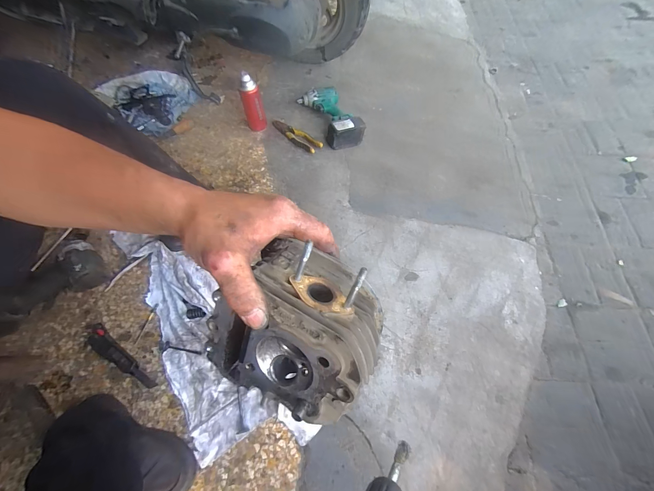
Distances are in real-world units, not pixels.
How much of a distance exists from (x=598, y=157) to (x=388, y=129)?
0.803 meters

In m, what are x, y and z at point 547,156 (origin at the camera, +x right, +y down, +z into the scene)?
(0.813, -0.327, 1.052)

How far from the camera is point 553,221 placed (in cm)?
93.1

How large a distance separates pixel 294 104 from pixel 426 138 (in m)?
0.462

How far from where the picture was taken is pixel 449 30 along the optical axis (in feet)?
4.289

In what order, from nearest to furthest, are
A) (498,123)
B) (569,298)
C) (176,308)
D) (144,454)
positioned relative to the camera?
(144,454) < (176,308) < (569,298) < (498,123)

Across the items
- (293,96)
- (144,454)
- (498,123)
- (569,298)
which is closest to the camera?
(144,454)

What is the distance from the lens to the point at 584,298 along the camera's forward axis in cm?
81.6

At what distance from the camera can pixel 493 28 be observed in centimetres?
142.5

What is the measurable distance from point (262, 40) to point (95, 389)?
38.29 inches

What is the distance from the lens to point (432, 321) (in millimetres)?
697

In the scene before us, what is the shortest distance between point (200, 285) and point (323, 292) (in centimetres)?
50.9

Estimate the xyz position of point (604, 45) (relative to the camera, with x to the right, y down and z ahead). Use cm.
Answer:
(133.2, -96.2, 137.2)

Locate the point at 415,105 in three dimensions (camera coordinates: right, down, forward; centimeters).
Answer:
(32.5, -51.3, 104.9)

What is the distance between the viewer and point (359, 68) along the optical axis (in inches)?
41.90

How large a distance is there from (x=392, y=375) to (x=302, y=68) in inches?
42.10

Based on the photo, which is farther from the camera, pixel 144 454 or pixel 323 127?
pixel 323 127

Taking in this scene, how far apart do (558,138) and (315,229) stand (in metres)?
1.311

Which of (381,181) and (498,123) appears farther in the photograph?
(498,123)

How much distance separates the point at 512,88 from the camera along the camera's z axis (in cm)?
122.1

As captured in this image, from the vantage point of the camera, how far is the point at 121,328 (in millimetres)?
640

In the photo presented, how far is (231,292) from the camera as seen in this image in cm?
19.5

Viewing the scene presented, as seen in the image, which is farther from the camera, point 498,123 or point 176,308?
point 498,123
